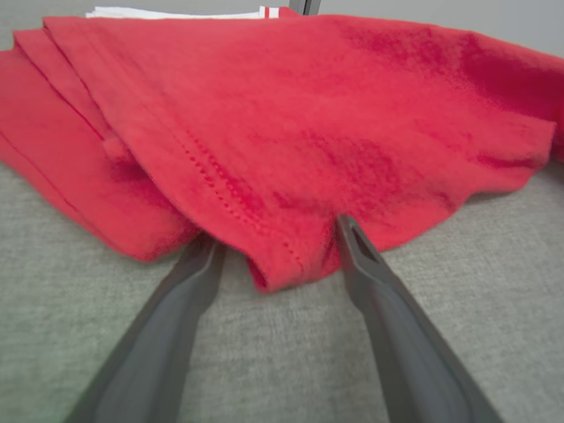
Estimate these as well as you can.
Work out how far the garment located at column 279, row 175 is from the spot at pixel column 117, row 130.
Answer:
Around 5.7 centimetres, point to point.
How distant is the spot at pixel column 66, row 39 from the spot at pixel column 267, row 385?
Answer:
approx 17.1 centimetres
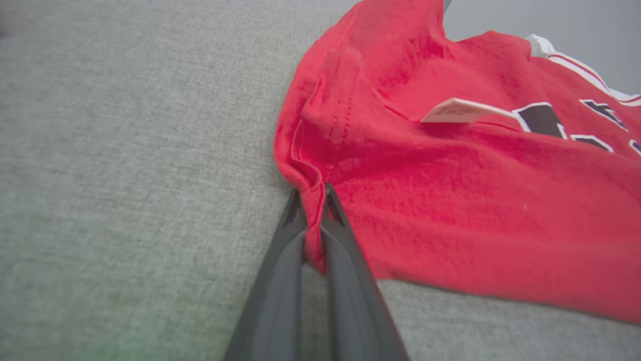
Work out how far the red hem located at column 313, row 210 is from the spot at pixel column 163, row 114.
Answer:
Around 7.8 centimetres, point to point.
How distant is the spot at pixel column 341, row 190 from the spot at pixel column 482, row 334?
Answer:
approx 7.2 centimetres
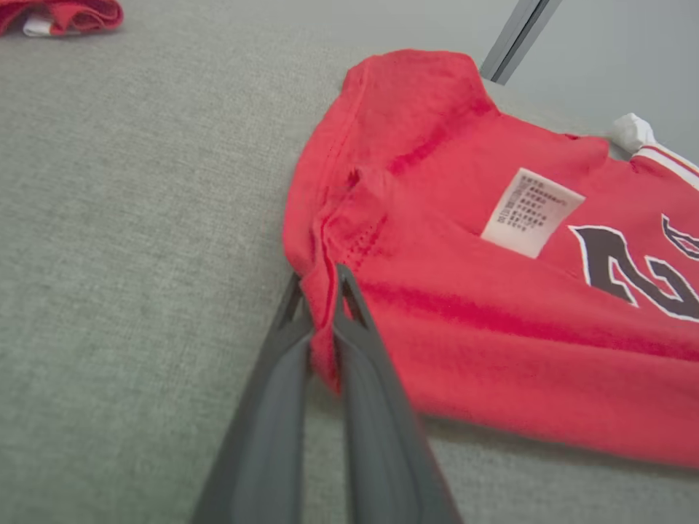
Work out how far the spot at pixel column 159, row 289 is from the spot at pixel column 686, row 199.
Answer:
Around 34.8 centimetres, point to point.
How distant is the spot at pixel column 391, row 18 from the spot at pixel column 381, row 62?
Answer:
approx 47.0 centimetres
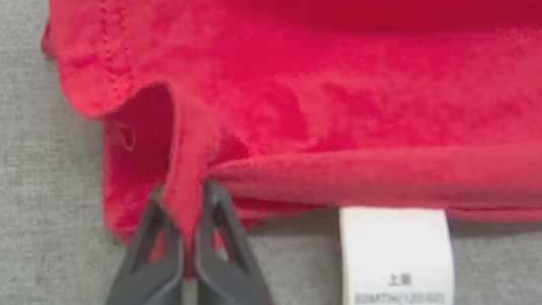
Work out how far the spot at pixel column 209, row 79 is from the garment located at column 416, row 55.
Answer:
Around 6.4 centimetres, point to point.
How distant is the spot at pixel column 311, row 164 from the spot at pixel column 0, row 200?
Answer:
approx 7.4 centimetres
